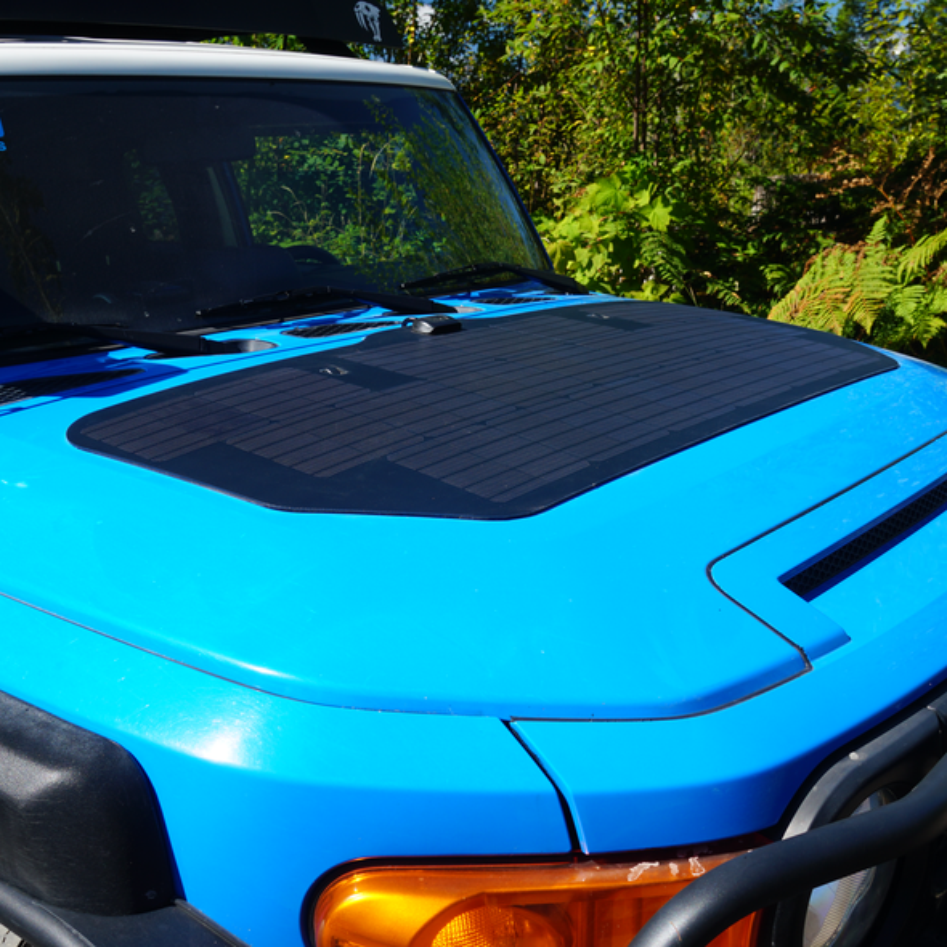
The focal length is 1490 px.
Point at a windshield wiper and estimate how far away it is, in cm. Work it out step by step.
Position in the image: (326, 296)
Edge pixels: (198, 312), (455, 308)
Size in pixels = √((455 − 198)² + (312 − 308)²) = 257 px
True size ≈ 38.0 cm
Distance = focal length × true size / size in pixels = 1490 × 38.0 / 257 = 220.3 cm
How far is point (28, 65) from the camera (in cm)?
203.2
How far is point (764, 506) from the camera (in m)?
1.613
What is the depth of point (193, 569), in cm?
149.7
